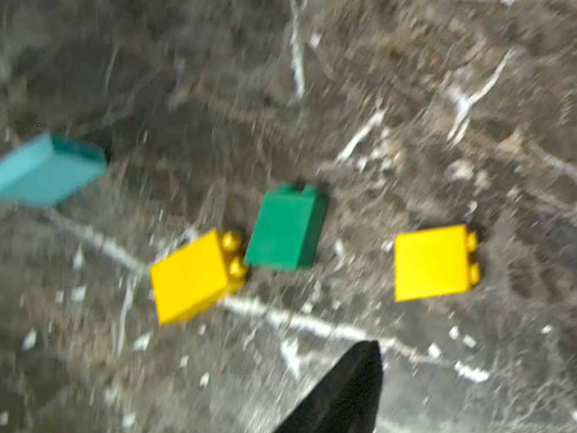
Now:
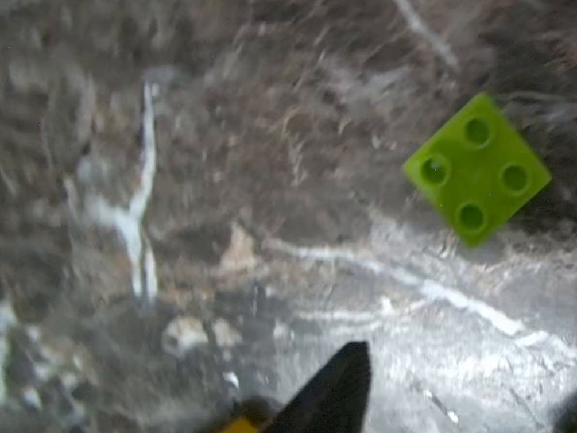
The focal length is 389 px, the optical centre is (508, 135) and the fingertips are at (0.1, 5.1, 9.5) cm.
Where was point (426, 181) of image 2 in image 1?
out of view
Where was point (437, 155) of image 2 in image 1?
out of view
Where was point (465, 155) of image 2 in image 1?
out of view
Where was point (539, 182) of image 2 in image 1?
out of view
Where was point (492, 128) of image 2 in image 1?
out of view
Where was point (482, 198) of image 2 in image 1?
out of view
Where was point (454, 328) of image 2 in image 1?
out of view
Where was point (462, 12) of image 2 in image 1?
out of view
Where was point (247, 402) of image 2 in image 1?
[472, 223]
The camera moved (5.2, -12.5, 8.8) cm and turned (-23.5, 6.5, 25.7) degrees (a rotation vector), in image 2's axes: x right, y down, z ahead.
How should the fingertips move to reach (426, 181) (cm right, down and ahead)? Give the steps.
Match in image 1: out of view, so can't triangulate
Estimated depth ≈ 11.2 cm
Right of the camera = (x − centre x) × depth ÷ focal length = (426 − 508) × 11.2 ÷ 389 = -2.4 cm
Down from the camera = (y − centre y) × depth ÷ focal length = (181 − 135) × 11.2 ÷ 389 = 1.3 cm
From the fingertips = (right, down, depth) − fingertips = (-2.4, 1.3, 11.2) − (0.1, 5.1, 9.5) = (-2.5, -3.8, 1.7) cm
Between the fingers? no
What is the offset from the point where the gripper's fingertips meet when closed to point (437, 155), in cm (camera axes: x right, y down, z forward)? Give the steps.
Match in image 1: out of view, so can't triangulate
Estimated depth ≈ 11.1 cm
Right of the camera = (x − centre x) × depth ÷ focal length = (437 − 508) × 11.1 ÷ 389 = -2.0 cm
Down from the camera = (y − centre y) × depth ÷ focal length = (155 − 135) × 11.1 ÷ 389 = 0.6 cm
From the fingertips = (right, down, depth) − fingertips = (-2.0, 0.6, 11.1) − (0.1, 5.1, 9.5) = (-2.1, -4.5, 1.6) cm
Between the fingers? no
